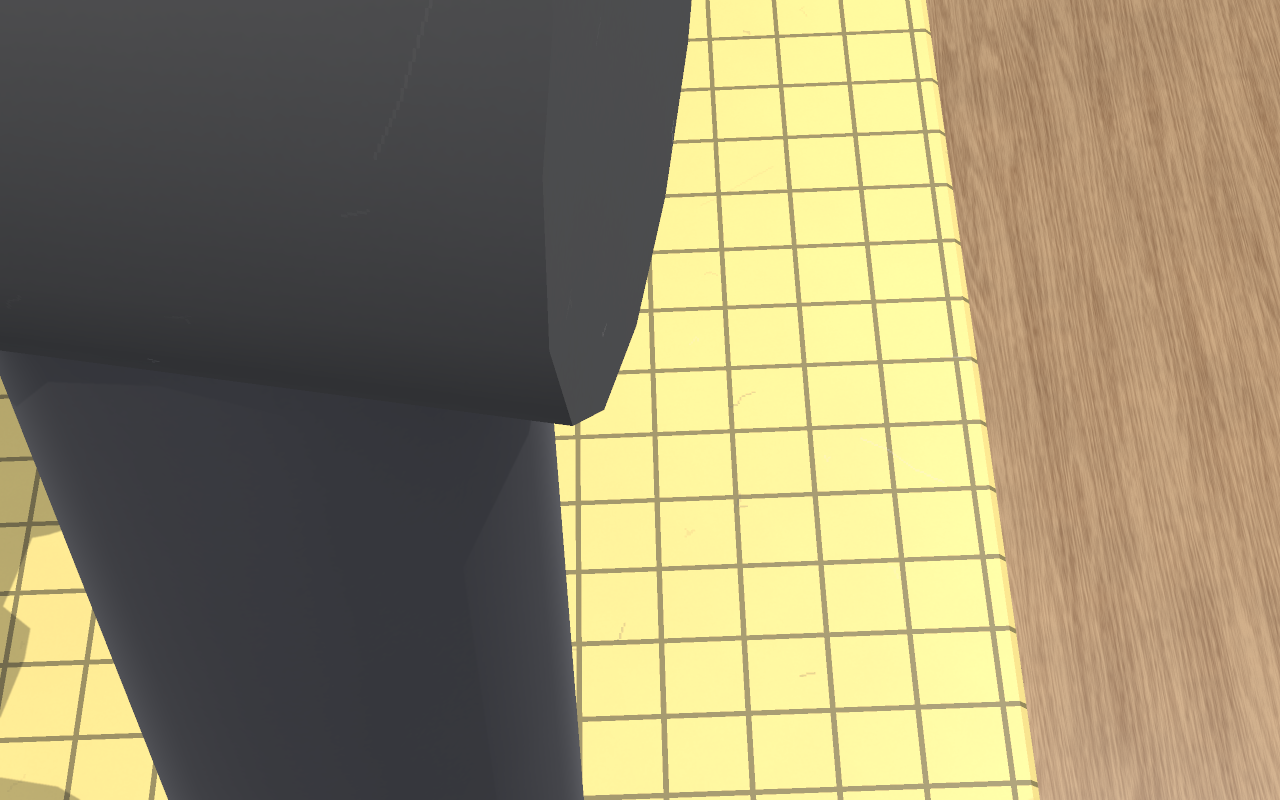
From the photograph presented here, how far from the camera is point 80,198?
0.554ft

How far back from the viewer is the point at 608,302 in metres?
0.20

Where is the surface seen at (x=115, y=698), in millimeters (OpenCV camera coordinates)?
(-143, 81, 552)

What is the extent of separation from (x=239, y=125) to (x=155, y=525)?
73 mm

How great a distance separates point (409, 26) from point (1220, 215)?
163.1 centimetres

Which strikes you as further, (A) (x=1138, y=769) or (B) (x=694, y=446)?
(A) (x=1138, y=769)

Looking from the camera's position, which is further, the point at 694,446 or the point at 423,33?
the point at 694,446

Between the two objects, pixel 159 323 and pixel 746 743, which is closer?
pixel 159 323

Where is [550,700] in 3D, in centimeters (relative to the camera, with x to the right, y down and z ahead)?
(-1.2, 4.2, 28.2)

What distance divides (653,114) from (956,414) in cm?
39.2

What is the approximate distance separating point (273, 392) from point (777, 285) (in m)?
0.43

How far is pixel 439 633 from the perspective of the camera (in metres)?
0.24

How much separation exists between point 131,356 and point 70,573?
40.4cm

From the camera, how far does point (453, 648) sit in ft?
0.82

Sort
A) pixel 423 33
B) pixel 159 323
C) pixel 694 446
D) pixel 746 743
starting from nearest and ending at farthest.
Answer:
1. pixel 423 33
2. pixel 159 323
3. pixel 746 743
4. pixel 694 446

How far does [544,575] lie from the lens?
0.26 m

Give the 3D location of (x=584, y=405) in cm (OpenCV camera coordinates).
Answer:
(-0.5, 0.1, 19.3)

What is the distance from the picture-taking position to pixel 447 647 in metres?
0.25

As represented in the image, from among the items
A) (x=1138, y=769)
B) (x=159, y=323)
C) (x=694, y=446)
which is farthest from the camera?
(x=1138, y=769)

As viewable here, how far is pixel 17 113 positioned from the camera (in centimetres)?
16.4

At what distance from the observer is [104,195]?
0.551ft

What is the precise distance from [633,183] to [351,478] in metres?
0.04

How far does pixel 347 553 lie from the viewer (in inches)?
8.83
